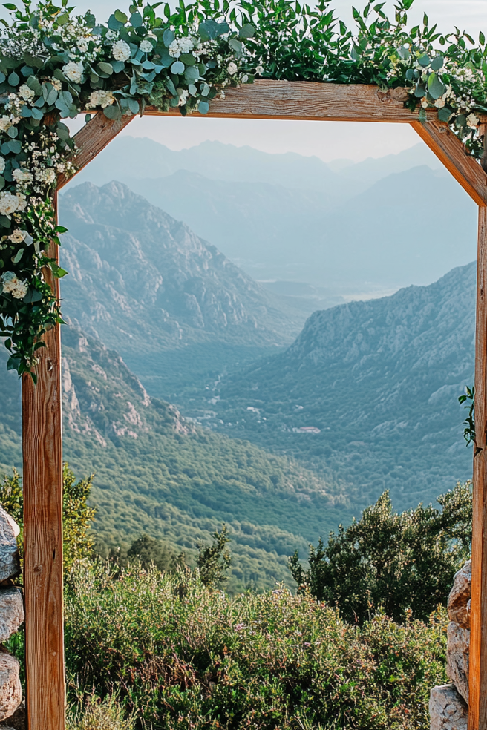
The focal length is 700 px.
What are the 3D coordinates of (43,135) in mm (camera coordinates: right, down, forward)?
(-734, -843, 2626)

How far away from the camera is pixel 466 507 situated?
7454mm

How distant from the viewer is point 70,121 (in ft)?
8.86

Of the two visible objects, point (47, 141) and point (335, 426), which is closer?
point (47, 141)

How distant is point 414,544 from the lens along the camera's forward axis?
732cm

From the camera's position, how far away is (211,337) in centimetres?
5518

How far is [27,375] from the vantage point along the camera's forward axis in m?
2.71

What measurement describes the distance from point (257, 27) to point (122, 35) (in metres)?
0.54

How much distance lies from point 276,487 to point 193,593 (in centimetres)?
2662

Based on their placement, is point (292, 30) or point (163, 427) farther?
point (163, 427)

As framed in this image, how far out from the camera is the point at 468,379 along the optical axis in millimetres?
35483

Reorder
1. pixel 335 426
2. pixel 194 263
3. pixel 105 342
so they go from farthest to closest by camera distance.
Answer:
pixel 194 263 → pixel 105 342 → pixel 335 426

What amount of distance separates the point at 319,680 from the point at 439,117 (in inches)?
125

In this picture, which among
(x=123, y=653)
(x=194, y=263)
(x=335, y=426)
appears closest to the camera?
(x=123, y=653)

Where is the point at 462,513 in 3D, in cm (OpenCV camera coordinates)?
(238, 161, 749)

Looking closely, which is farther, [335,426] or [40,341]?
[335,426]

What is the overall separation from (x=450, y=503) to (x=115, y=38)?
630 cm

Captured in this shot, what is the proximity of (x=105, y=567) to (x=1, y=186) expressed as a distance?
13.9 feet

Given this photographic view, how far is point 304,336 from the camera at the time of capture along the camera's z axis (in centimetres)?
4718

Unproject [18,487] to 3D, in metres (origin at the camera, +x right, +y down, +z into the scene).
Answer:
(-1.84, 1.00, 5.78)

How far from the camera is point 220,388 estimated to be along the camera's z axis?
4606 centimetres

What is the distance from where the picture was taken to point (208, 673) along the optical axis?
13.7 feet

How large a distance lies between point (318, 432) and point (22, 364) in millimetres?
36228
